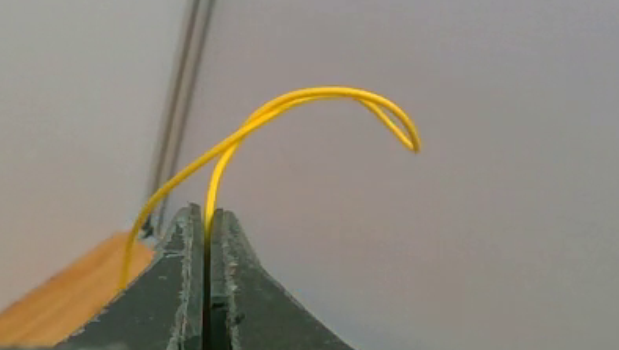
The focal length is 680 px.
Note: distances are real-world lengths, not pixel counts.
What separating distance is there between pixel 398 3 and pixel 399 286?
1.298 ft

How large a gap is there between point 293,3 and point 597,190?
432 millimetres

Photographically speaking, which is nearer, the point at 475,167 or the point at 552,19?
the point at 552,19

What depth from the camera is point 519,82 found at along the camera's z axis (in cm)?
82.6

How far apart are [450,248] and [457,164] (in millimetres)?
122

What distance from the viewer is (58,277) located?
0.93 m

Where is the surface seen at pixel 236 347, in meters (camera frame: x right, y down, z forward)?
(-0.008, 0.019, 0.077)

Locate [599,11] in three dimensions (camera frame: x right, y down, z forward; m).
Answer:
(0.307, -0.176, 0.767)

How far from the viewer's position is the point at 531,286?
916 mm

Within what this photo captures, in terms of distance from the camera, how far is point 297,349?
7.9 cm

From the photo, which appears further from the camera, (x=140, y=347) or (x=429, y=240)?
(x=429, y=240)

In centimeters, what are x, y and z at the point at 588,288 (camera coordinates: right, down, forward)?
(33.5, 13.7, 88.8)

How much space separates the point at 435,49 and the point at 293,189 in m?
0.29

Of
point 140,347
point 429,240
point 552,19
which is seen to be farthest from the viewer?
point 429,240

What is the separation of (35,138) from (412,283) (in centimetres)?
54.6

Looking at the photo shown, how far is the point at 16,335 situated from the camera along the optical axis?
0.83 m

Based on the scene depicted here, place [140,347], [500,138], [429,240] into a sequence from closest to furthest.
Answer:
[140,347], [500,138], [429,240]

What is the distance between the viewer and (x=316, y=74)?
92.0 cm

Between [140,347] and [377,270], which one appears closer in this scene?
[140,347]

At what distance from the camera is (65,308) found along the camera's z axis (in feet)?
2.92

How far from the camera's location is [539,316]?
0.93 metres

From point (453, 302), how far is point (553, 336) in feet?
0.42

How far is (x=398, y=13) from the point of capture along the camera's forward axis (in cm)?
84.9
